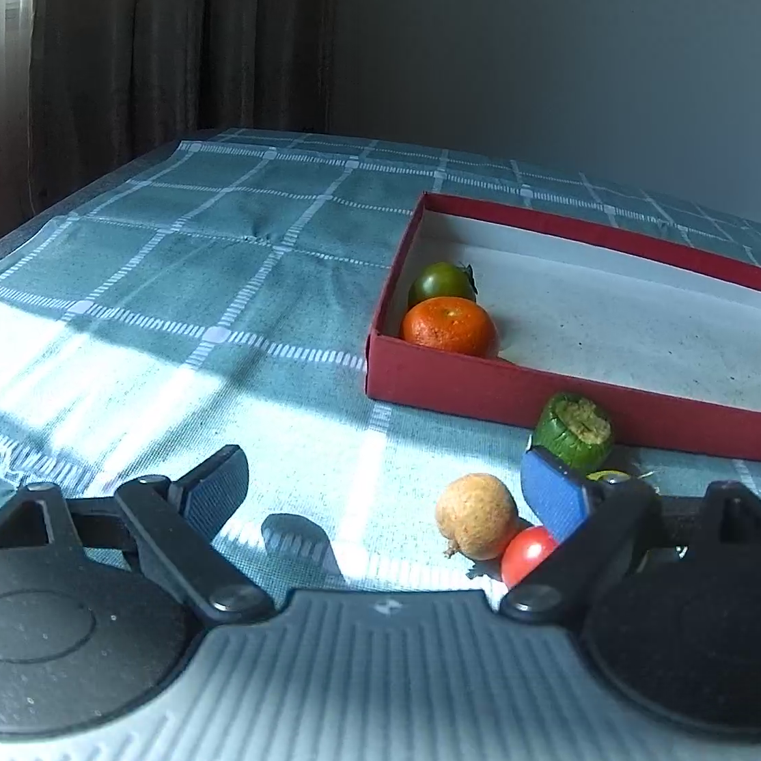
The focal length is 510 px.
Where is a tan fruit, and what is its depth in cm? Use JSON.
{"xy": [476, 515], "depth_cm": 14.8}
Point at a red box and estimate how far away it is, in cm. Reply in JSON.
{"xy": [606, 404], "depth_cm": 19.6}
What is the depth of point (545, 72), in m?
1.045
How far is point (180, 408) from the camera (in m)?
0.200
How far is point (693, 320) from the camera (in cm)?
31.4
